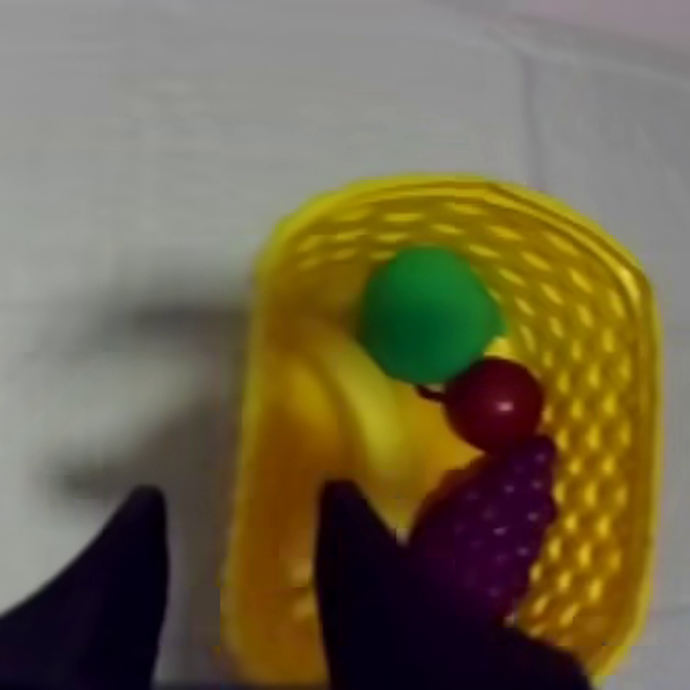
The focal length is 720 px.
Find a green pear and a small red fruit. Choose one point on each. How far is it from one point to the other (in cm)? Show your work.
Green pear: at (424, 312), depth ≈ 31.1 cm
Small red fruit: at (496, 402), depth ≈ 32.2 cm
Difference in the image plane ≈ 5.6 cm
Depth difference = 32.2 - 31.1 = 1.1 cm
Straight-line distance = sqrt(difference in the image plane^2 + depth difference^2) = sqrt(5.6^2 + 1.1^2) = 5.7 cm
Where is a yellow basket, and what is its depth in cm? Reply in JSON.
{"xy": [606, 294], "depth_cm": 29.7}
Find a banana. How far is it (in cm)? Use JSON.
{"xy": [355, 408], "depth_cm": 32.8}
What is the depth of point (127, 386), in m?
0.349
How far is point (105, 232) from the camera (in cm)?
36.0
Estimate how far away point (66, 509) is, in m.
0.337
